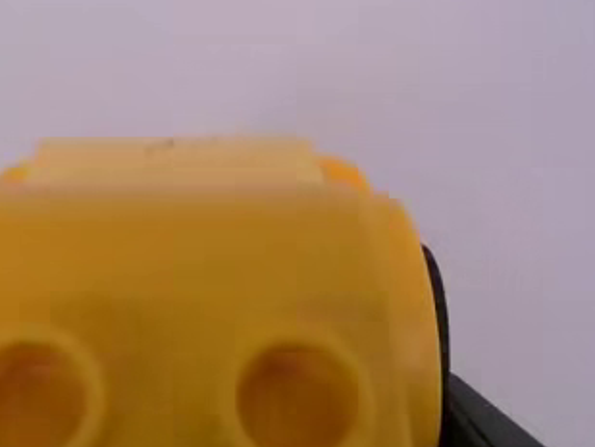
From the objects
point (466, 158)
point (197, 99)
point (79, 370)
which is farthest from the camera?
point (466, 158)

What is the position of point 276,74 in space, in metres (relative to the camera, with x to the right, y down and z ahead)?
(-0.006, -0.038, 0.193)

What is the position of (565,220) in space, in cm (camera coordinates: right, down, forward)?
(7.0, -0.1, 21.5)

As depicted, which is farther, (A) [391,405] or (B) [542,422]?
(B) [542,422]

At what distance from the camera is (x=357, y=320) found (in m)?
0.070

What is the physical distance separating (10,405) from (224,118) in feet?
0.420

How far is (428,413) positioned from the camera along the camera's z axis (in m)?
0.078

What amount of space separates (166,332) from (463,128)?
0.514 feet

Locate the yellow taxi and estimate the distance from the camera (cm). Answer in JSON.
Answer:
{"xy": [174, 340], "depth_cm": 6.6}

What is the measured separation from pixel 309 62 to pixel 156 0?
0.139ft

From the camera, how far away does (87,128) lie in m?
0.173

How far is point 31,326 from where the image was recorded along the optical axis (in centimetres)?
6.4

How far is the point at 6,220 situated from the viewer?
67 mm

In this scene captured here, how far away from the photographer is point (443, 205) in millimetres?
203

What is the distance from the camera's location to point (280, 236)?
7.0 centimetres

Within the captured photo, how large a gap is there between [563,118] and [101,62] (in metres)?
0.128

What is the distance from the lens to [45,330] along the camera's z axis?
6.4 centimetres

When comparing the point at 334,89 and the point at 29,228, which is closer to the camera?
the point at 29,228
